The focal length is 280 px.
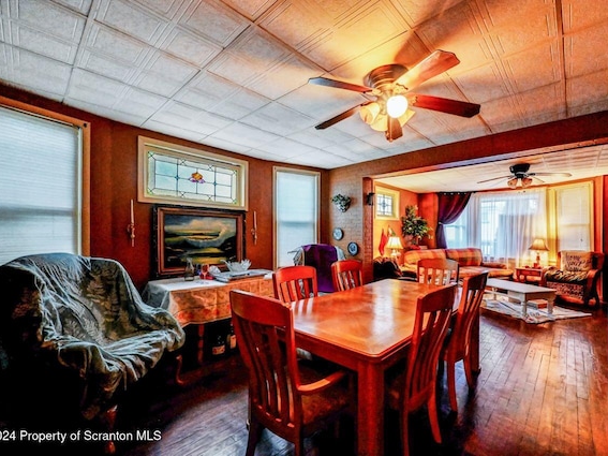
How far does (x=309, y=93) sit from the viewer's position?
7.52ft

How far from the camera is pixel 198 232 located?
353cm

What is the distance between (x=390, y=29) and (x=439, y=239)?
680 centimetres

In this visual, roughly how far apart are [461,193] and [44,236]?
25.9 ft

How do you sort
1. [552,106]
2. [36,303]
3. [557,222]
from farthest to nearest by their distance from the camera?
1. [557,222]
2. [552,106]
3. [36,303]

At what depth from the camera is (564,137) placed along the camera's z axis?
264cm

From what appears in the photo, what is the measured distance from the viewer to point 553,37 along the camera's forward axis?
5.03ft

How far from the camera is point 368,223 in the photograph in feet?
14.5

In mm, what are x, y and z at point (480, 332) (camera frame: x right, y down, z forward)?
(2318, 1357, 3494)

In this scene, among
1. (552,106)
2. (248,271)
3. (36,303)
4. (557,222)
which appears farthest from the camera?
(557,222)

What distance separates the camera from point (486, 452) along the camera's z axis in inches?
61.3

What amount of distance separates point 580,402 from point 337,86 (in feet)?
9.39

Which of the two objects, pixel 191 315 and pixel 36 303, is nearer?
pixel 36 303

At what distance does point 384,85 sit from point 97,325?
8.98ft

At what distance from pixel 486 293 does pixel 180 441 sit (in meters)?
5.65

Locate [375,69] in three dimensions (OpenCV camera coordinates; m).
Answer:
(0.49, -1.08, 1.86)

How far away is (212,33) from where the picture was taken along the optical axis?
1647mm

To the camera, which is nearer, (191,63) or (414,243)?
(191,63)

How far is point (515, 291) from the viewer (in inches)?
161

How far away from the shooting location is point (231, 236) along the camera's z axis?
382 centimetres

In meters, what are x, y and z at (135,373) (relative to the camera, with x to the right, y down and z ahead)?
(-1.04, 0.91, 1.80)

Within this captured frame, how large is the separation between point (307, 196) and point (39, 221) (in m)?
3.26

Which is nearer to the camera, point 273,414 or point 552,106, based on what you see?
point 273,414
